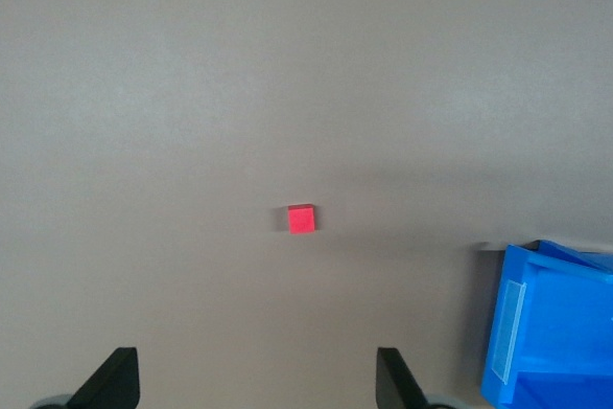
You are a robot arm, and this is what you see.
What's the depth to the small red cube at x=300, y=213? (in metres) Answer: 0.575
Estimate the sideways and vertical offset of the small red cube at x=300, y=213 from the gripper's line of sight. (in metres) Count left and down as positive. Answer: -0.032, -0.036
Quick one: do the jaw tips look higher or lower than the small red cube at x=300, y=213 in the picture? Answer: lower
